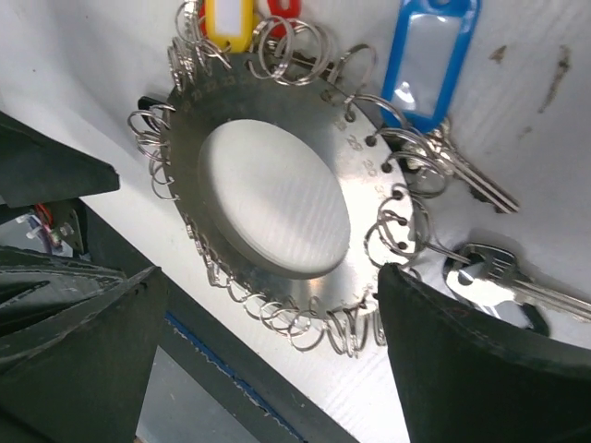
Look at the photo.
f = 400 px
est. distance pixel (282,31) to pixel (454,187) (cm)	8.5
closer one (pixel (358,230), pixel (97,55))	pixel (358,230)
farther of pixel (289,419) and pixel (454,187)	pixel (289,419)
pixel (394,38) range from camera (cm)	12.9
3D distance between pixel (394,38) and pixel (358,230) (cm)	7.7
pixel (289,419)–pixel (584,158) distance (cm)	26.9
farthest of pixel (584,158) and pixel (282,31)	pixel (282,31)
